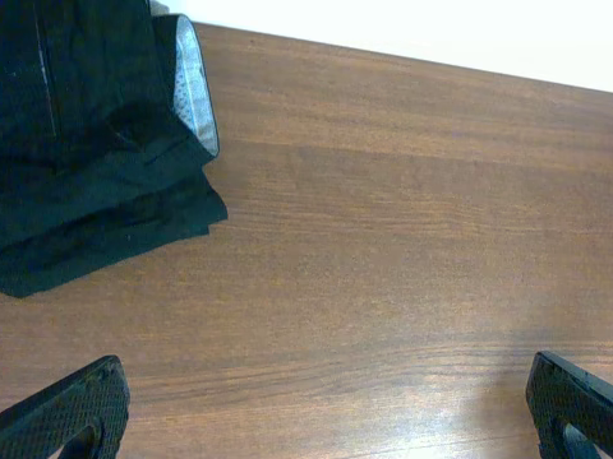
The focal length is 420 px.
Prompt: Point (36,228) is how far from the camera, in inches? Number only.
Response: 13.7

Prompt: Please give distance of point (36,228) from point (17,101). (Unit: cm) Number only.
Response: 11.5

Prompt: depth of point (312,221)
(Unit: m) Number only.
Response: 0.468

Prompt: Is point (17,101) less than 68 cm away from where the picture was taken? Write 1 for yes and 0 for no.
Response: 1

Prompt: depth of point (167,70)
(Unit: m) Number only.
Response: 0.411

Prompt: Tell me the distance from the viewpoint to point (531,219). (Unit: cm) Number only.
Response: 54.3

